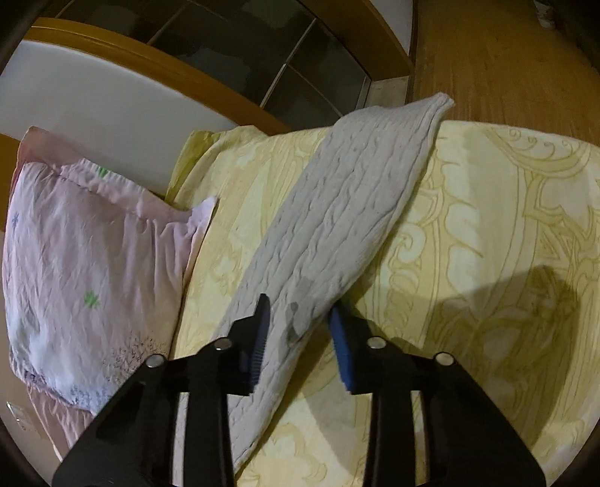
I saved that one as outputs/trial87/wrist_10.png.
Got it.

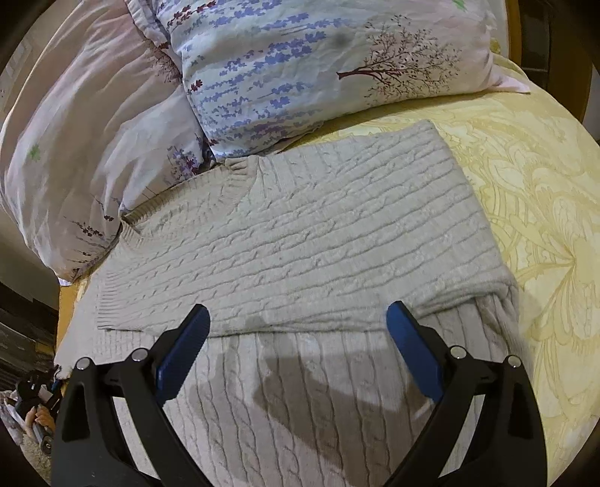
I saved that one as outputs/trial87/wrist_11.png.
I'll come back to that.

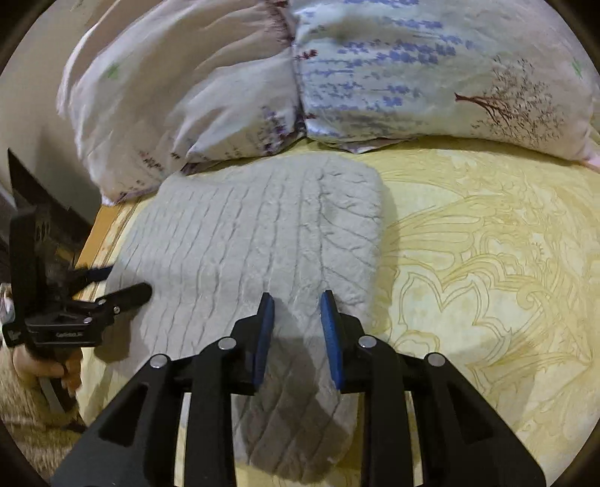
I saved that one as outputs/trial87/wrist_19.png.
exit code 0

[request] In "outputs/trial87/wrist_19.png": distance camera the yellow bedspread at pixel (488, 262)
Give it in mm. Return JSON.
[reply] {"estimate_mm": 118}
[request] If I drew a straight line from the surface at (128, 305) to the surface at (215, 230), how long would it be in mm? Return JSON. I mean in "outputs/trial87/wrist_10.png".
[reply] {"estimate_mm": 138}
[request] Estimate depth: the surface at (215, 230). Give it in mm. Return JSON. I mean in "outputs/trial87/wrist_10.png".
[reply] {"estimate_mm": 208}
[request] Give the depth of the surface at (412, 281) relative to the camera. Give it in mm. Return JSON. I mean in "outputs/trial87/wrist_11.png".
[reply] {"estimate_mm": 122}
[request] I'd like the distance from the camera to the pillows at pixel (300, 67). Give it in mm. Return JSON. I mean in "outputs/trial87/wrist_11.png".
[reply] {"estimate_mm": 151}
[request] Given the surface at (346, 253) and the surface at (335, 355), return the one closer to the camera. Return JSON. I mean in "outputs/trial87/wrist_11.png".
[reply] {"estimate": "surface at (335, 355)"}
